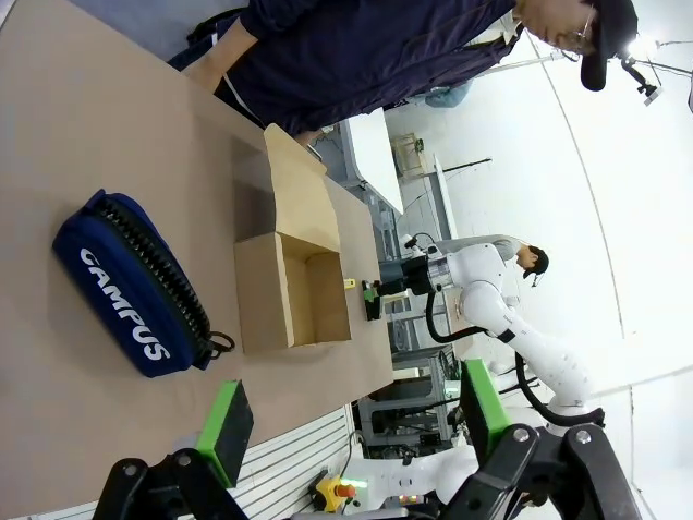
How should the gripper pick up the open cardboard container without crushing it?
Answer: Grip one wall gently
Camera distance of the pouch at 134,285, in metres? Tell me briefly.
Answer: 0.33 m from the camera.
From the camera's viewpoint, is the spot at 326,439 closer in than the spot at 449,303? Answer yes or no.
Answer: Yes
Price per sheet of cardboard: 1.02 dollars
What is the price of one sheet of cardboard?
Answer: One sheet of cardboard costs 1.02 dollars.
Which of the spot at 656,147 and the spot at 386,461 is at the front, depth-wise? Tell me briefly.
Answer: The spot at 386,461, it seems.
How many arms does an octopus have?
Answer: An octopus has eight arms.
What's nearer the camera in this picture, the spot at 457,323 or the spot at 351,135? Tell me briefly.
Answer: That's the spot at 351,135.
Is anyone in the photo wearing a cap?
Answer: Yes, a dark cap
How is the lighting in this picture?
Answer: The scene is brightly lit, with the white wall looking almost washed out.
